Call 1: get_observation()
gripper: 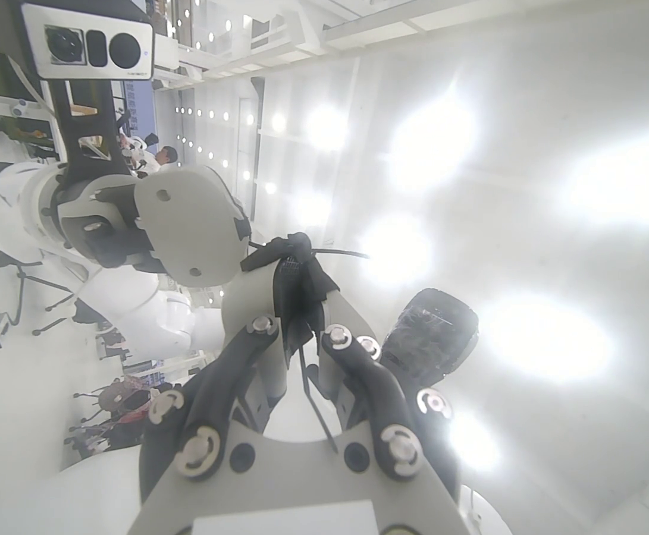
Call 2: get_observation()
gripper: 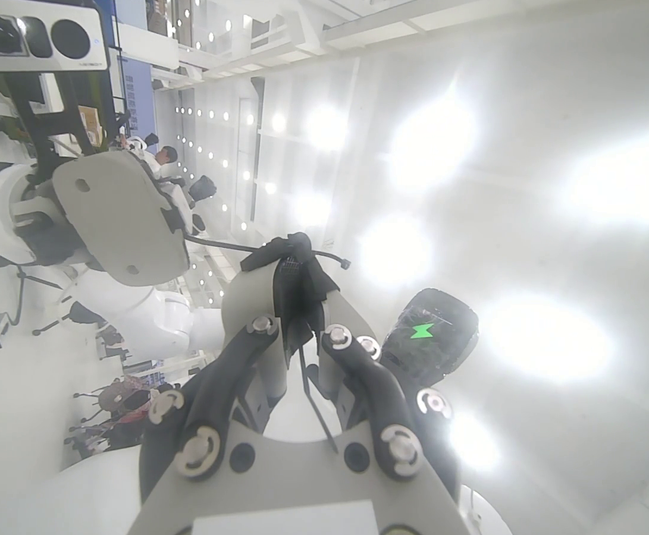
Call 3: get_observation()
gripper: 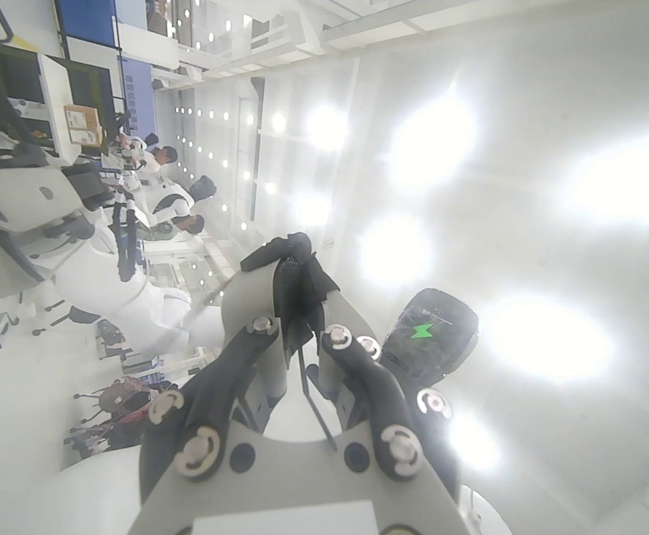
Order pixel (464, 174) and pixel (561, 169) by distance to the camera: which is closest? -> pixel (561, 169)
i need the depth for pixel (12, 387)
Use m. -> 1.89
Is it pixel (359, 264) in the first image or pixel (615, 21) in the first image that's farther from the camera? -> pixel (359, 264) in the first image
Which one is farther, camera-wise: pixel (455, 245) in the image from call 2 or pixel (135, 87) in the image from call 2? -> pixel (135, 87) in the image from call 2
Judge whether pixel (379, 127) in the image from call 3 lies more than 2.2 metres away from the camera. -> Yes
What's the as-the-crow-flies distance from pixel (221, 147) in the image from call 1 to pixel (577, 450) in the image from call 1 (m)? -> 8.18
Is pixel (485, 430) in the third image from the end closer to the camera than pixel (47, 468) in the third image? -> No
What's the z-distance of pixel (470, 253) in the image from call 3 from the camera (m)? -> 3.73
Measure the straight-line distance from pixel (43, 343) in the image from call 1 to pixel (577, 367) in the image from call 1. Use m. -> 5.58
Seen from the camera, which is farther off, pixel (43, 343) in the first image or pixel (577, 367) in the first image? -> pixel (577, 367) in the first image
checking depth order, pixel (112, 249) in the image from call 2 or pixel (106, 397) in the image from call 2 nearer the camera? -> pixel (112, 249) in the image from call 2
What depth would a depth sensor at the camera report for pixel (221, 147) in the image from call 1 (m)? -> 6.53
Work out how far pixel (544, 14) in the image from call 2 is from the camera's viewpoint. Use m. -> 3.30
